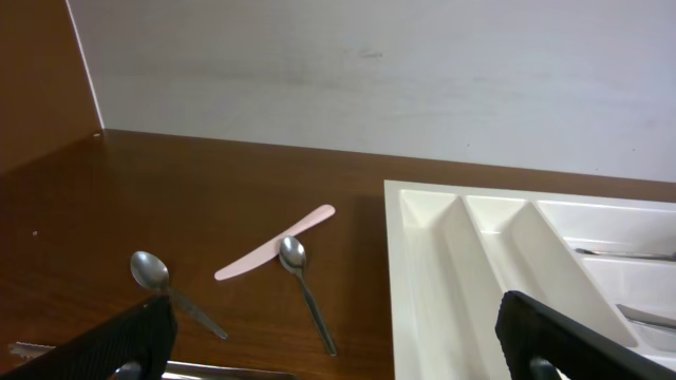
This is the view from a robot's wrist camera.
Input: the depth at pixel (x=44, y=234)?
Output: 384 millimetres.
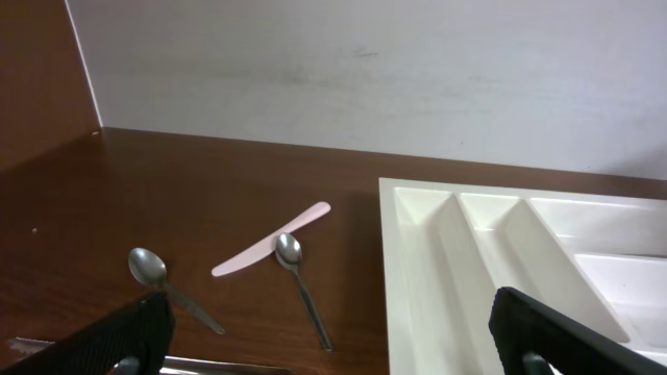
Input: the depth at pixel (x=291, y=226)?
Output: 409 millimetres.
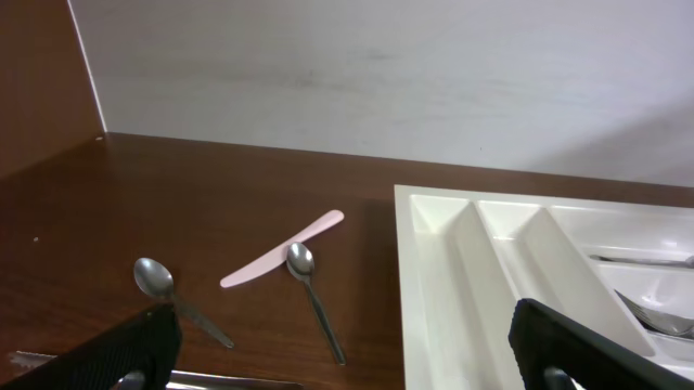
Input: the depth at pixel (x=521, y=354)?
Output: 92 millimetres.
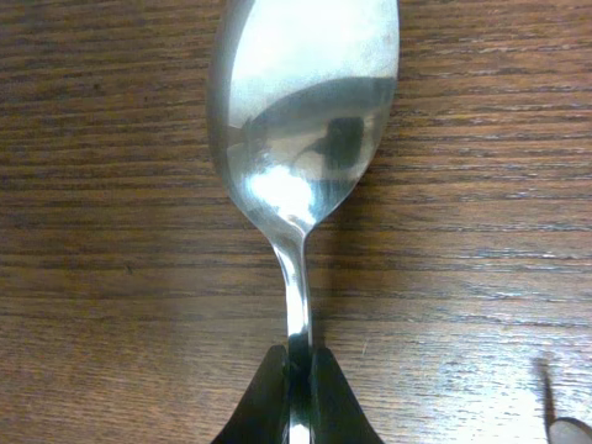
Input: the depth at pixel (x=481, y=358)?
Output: 92 millimetres.
